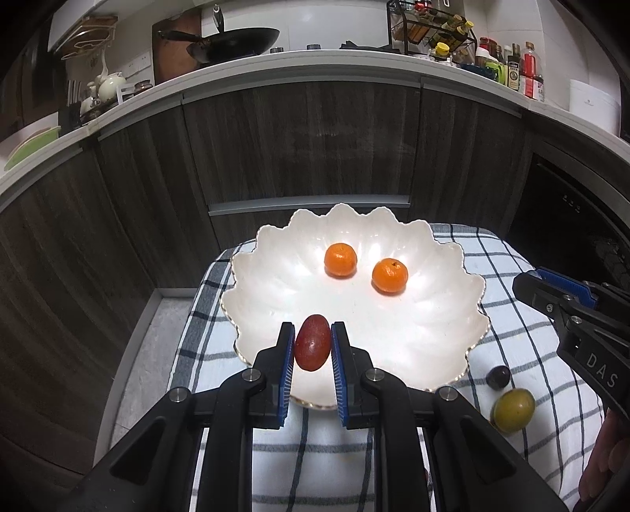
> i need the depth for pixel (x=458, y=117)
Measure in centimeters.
45.2
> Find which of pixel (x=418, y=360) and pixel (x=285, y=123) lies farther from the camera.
pixel (x=285, y=123)
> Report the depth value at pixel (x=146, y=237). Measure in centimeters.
71.5
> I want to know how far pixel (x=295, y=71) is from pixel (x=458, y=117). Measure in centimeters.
42.4
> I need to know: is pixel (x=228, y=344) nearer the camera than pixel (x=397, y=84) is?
Yes.
